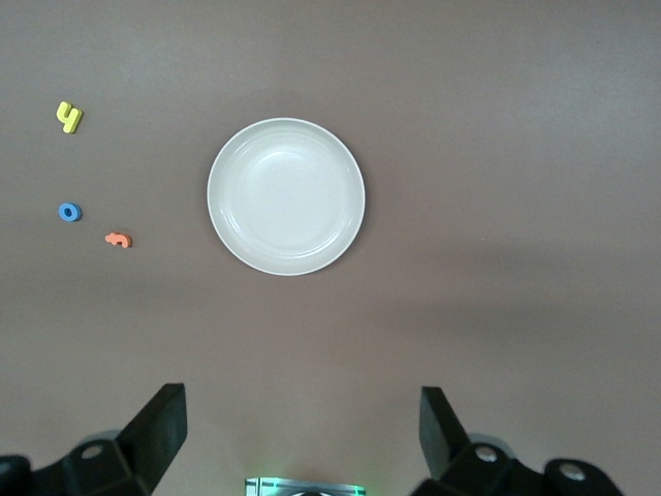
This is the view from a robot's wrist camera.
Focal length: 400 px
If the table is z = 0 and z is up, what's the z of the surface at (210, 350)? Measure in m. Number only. 0.000
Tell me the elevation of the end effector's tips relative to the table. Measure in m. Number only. 0.381
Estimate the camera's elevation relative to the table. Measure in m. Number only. 0.524
